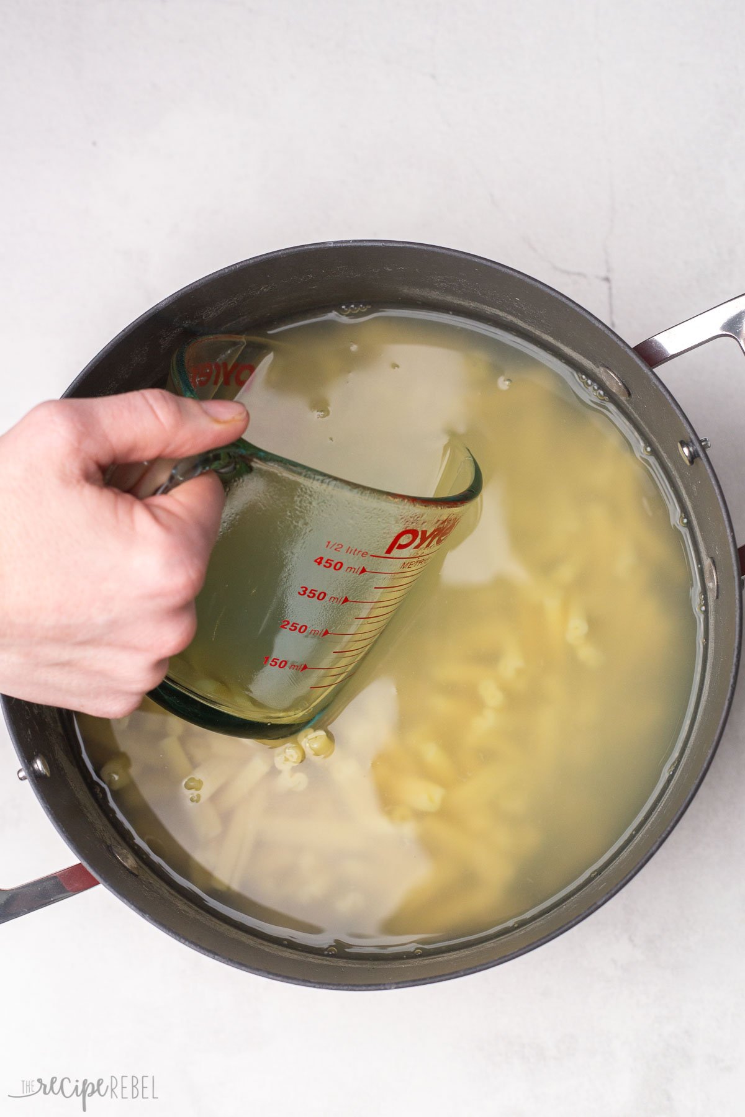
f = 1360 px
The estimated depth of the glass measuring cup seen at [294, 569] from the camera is 0.446 metres.
